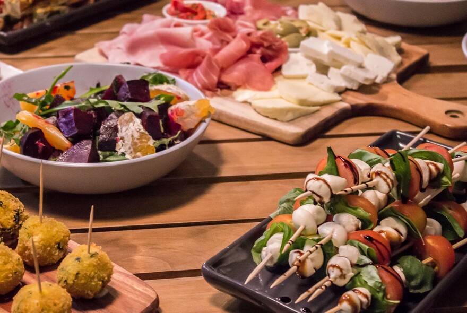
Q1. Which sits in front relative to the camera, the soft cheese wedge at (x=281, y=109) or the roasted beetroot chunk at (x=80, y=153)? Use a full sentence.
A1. Of the soft cheese wedge at (x=281, y=109) and the roasted beetroot chunk at (x=80, y=153), the shallower in depth is the roasted beetroot chunk.

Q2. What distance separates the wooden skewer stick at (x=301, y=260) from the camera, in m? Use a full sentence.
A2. Seen from the camera, the wooden skewer stick at (x=301, y=260) lies at a depth of 0.697 m.

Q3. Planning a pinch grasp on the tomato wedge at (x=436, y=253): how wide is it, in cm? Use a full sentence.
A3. The span of the tomato wedge at (x=436, y=253) from edge to edge is 2.6 cm.

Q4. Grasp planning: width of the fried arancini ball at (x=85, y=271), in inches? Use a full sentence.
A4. The real-world width of the fried arancini ball at (x=85, y=271) is close to 1.7 in.

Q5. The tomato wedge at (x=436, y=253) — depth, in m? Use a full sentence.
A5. From where the picture was taken, the tomato wedge at (x=436, y=253) is about 0.732 m away.

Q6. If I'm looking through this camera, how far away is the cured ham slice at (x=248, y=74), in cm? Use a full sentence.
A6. The range from the camera to the cured ham slice at (x=248, y=74) is 112.5 cm.

